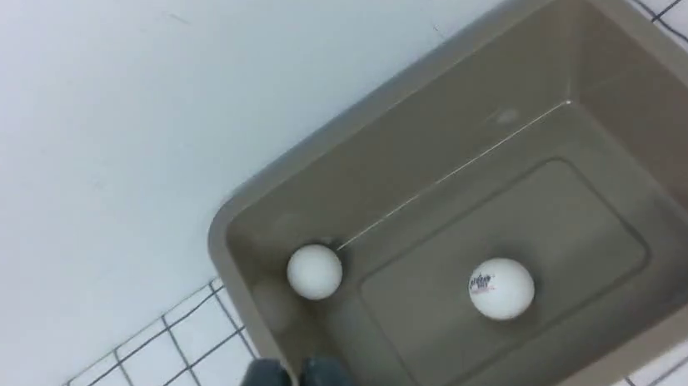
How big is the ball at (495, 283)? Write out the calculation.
Actual size ~ 3.9 cm
Endpoints: (478, 266), (524, 311)
Apparent size = sqrt((524 - 478)**2 + (311 - 266)**2) = 64 px
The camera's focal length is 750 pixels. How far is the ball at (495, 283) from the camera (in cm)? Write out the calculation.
Distance from the camera = focal length * actual size / apparent size = 750 * 3.9 / 64 = 45.7 cm
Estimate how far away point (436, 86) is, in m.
0.475
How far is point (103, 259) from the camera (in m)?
0.512
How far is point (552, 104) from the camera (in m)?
0.529
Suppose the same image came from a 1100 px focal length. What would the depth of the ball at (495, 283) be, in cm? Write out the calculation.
Distance from the camera = focal length * actual size / apparent size = 1100 * 3.9 / 64 = 67.0 cm
